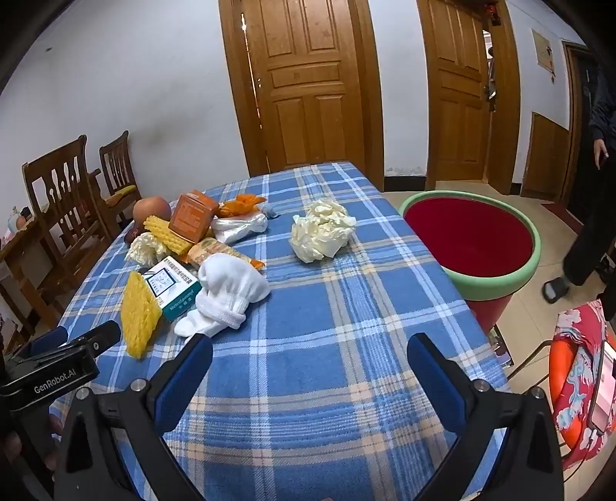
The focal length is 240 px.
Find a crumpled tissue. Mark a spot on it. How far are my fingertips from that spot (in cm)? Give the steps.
Where the fingertips would meet: at (310, 333), depth ≈ 12.9 cm
Crumpled tissue: at (319, 231), depth ≈ 22.9 cm
Ahead = object depth − fingertip depth = 22.9 − 12.9 = 10.0 cm
Right of the fingertips ≈ 0.9 cm
Down from the fingertips ≈ -7.2 cm
Straight-line distance = √(ahead² + right² + down²) = √(10.0² + 0.9² + (-7.2)²) = 12.4 cm
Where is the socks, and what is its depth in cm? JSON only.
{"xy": [227, 296], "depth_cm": 18.0}
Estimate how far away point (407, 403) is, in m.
0.124
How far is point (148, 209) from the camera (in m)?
0.347
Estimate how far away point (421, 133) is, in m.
1.359
